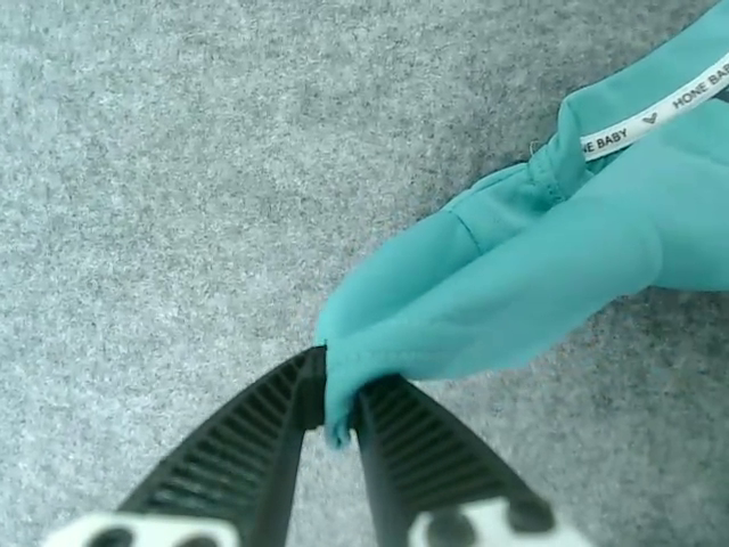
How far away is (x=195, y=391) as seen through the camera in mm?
240

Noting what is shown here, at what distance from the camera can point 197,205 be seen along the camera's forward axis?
23.3 cm

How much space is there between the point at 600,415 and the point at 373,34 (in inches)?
7.33

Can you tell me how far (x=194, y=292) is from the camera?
0.237 metres

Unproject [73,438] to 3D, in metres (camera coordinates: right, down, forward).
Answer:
(-0.140, 0.080, 0.251)

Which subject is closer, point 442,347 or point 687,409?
point 442,347

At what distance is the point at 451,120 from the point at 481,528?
17.3cm

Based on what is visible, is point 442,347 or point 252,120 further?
point 252,120

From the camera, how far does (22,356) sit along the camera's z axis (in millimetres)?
251

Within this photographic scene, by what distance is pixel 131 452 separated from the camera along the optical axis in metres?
0.247

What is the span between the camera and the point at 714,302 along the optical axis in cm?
20.7

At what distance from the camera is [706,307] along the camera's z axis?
0.208 m

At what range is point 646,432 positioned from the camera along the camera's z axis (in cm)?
21.5

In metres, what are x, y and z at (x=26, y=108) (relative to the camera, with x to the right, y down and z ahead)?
(-0.157, -0.077, 0.240)

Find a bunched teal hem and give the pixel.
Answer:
(500, 298)

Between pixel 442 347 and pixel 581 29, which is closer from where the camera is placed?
pixel 442 347

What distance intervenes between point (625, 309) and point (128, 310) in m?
0.220

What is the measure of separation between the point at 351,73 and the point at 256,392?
15.6 cm
